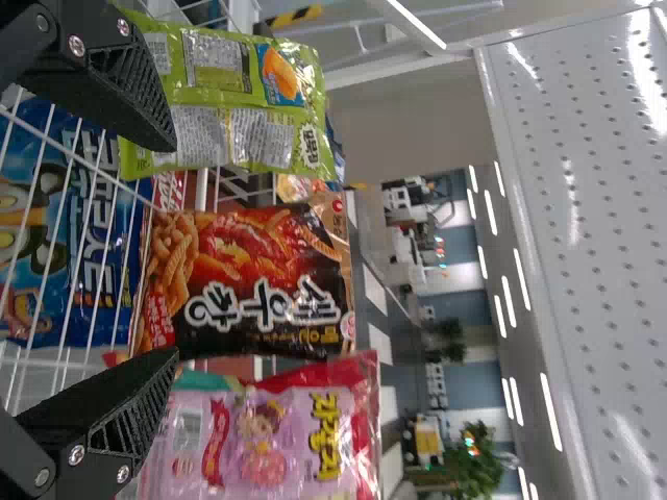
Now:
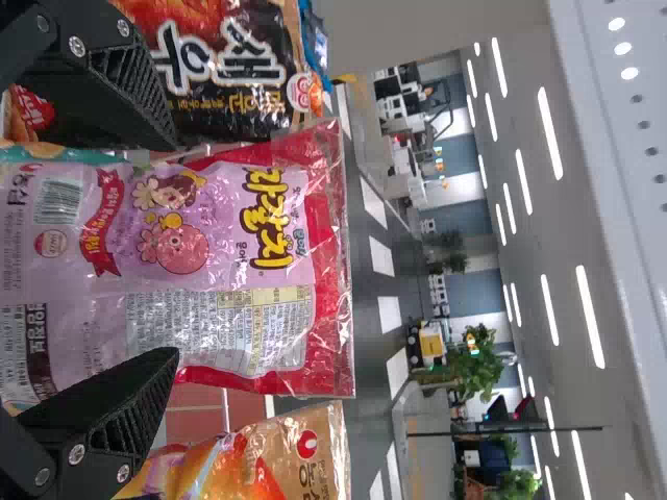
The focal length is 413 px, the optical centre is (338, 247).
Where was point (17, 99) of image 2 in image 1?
[148, 326]
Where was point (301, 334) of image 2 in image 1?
out of view
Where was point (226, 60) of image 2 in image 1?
[300, 306]
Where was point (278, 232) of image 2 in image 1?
[333, 451]
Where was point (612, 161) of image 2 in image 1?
[573, 418]
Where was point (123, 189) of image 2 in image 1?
[228, 417]
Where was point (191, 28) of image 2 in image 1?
[277, 283]
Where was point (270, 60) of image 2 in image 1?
[330, 304]
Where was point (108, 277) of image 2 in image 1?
[218, 492]
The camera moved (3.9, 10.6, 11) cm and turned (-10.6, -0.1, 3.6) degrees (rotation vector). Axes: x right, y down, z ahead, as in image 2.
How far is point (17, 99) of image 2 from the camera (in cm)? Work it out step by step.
In image 1: (148, 326)
Lens distortion: small
Without the rotation = (148, 326) rotated by (10.6, 0.1, -3.6) degrees = (156, 260)
Shift in y = 260 - 99 = 161 px
Pixels from centre = 260 - 247 = 13 px
Depth = (focal length × move down - pixels from centre × move ahead) / shift = (413 × 10.6 - 13 × 11) / 161 = (4377.8 - 143) / 161 = 4234.8 / 161 = 26.3 cm
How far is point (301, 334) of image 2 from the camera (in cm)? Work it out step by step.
In image 1: out of view, so can't triangulate
Depth ≈ 24.4 cm
